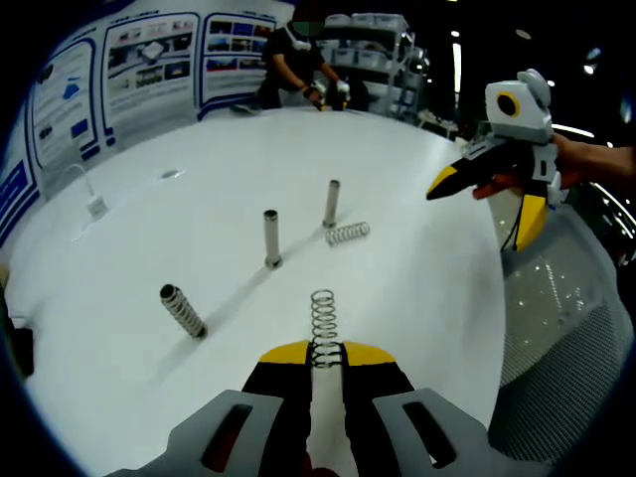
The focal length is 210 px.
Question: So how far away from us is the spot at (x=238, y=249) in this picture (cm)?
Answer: Close to 20.7 cm.

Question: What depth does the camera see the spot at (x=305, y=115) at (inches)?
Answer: Close to 35.8 in.

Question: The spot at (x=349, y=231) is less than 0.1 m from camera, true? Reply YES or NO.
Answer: NO.

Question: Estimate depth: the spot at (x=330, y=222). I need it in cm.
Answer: The spot at (x=330, y=222) sits about 24.6 cm away.

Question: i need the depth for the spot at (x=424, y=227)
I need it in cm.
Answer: Around 27.7 cm.

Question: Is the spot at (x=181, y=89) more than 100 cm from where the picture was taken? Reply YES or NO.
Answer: YES.

